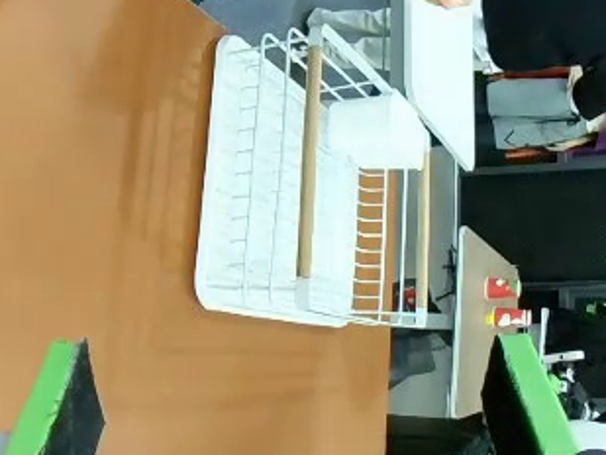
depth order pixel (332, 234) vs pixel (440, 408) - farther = Pixel (440, 408)
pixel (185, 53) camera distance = 73 centimeters
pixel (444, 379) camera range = 280 centimeters
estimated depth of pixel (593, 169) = 492 centimeters
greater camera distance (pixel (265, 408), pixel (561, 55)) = Pixel (561, 55)
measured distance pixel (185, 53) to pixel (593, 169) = 476 centimeters
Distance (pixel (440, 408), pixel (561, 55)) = 145 centimeters
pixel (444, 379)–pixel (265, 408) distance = 206 centimeters
